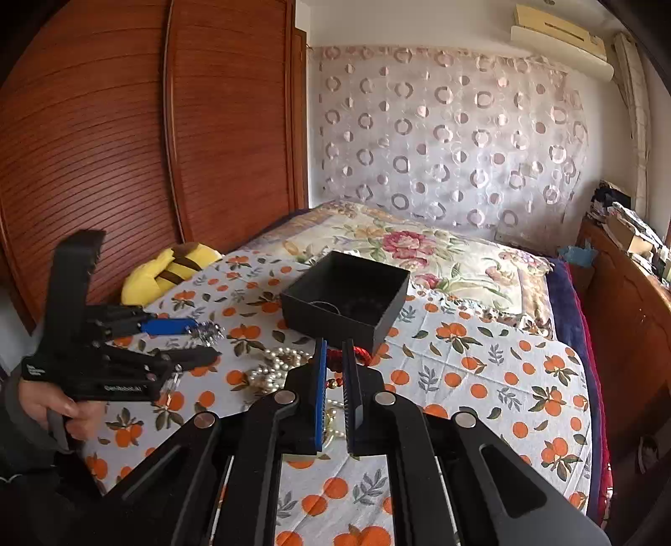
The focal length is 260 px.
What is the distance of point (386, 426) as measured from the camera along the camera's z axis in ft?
0.234

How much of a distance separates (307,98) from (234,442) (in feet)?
8.480

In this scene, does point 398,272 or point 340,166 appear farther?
point 340,166

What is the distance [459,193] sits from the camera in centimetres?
179.9

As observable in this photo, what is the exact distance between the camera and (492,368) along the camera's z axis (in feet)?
0.866

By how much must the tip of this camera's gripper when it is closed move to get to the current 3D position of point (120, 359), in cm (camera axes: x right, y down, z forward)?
(-15.4, 1.9, 0.3)

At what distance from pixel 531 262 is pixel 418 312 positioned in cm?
113.0

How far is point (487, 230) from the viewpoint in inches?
71.68

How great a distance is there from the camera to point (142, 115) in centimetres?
56.3

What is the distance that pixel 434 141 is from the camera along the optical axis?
169.0 cm

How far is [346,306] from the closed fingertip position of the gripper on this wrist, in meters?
0.228

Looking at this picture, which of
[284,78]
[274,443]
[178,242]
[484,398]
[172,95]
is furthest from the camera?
[284,78]

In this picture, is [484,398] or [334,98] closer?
[484,398]

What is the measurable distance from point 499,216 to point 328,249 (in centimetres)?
152.4

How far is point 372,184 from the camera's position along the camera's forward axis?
2128 mm

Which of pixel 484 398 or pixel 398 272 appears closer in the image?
pixel 484 398

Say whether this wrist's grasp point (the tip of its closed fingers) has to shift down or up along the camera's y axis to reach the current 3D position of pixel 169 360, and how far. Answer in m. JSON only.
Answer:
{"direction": "down", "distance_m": 0.021}

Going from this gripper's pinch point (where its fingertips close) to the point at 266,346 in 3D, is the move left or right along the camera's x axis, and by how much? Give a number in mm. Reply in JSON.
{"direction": "left", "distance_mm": 87}

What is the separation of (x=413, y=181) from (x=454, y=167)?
1.228 feet

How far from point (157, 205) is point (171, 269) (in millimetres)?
365

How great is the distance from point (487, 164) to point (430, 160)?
46.6cm

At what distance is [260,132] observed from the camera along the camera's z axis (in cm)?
106.4

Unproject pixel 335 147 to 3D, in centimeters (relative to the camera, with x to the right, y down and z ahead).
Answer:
(1.3, -121.8, 210.5)

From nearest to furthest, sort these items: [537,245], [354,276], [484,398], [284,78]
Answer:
1. [484,398]
2. [354,276]
3. [284,78]
4. [537,245]

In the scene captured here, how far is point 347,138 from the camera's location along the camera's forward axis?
2010mm

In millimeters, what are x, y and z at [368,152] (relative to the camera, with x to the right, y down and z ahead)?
(294, -1113, 1992)

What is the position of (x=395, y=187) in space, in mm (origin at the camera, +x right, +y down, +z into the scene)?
(520, -809, 2047)
